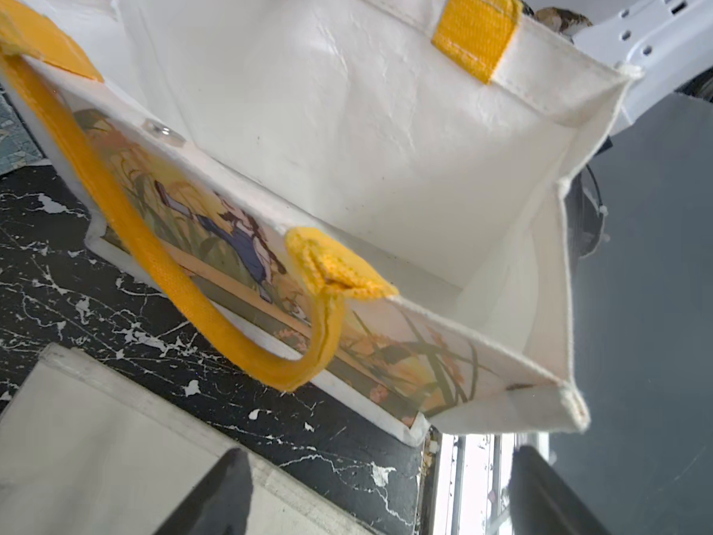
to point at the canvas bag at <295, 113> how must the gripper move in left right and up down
Left 6.1 centimeters and up 3.8 centimeters.
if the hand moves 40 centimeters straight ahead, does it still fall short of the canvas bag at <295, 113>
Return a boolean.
False
